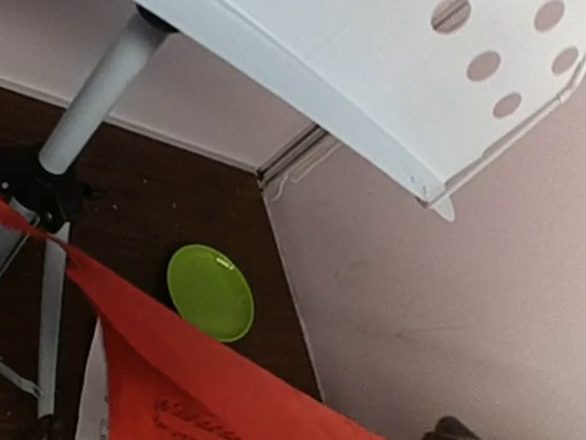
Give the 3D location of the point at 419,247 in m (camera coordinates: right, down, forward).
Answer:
(0.206, 0.045, 0.791)

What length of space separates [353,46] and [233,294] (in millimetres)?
585

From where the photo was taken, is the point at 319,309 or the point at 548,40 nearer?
the point at 548,40

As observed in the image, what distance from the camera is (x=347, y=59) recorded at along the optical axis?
195mm

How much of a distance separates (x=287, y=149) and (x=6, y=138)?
555mm

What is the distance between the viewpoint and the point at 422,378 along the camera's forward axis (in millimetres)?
733

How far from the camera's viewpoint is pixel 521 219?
68.2cm

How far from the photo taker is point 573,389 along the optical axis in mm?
577

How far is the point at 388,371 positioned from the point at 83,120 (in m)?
0.67

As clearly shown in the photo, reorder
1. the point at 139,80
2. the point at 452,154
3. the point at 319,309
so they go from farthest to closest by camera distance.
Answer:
the point at 319,309
the point at 139,80
the point at 452,154

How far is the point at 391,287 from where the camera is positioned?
80.9 centimetres

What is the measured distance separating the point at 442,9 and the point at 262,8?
0.254ft

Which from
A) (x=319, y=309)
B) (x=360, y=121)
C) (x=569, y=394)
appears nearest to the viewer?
(x=360, y=121)

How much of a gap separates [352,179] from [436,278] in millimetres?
254

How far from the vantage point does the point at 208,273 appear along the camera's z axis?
0.72 m

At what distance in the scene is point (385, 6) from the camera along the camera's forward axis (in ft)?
0.58

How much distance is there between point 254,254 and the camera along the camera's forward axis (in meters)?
0.84

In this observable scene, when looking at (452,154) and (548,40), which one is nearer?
(548,40)

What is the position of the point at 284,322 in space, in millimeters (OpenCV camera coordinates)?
(-13, 166, 798)

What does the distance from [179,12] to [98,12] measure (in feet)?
1.88

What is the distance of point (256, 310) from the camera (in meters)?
0.77

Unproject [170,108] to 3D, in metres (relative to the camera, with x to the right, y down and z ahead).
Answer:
(-0.204, -0.186, 0.798)

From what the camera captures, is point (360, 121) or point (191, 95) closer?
point (360, 121)
